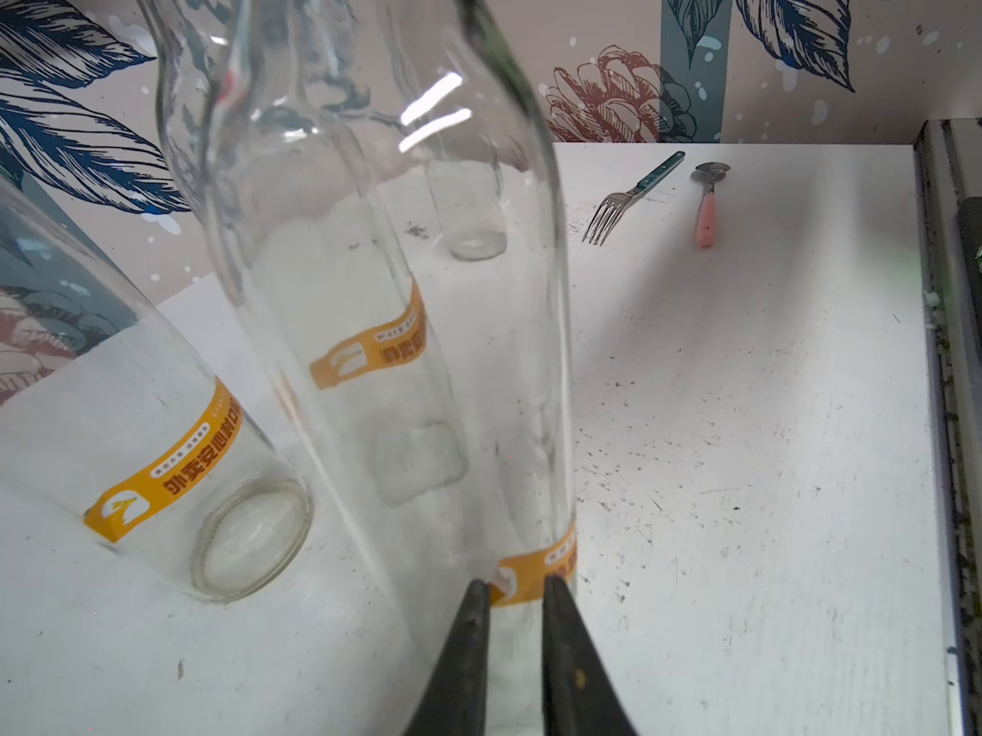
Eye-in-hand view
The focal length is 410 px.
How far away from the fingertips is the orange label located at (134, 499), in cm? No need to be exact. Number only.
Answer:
16
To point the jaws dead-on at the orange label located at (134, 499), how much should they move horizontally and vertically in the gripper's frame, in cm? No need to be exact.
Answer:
left: 15, then down: 3
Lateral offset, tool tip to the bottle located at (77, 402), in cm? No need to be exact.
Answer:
left: 15
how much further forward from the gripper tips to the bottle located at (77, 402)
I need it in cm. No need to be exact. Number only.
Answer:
6
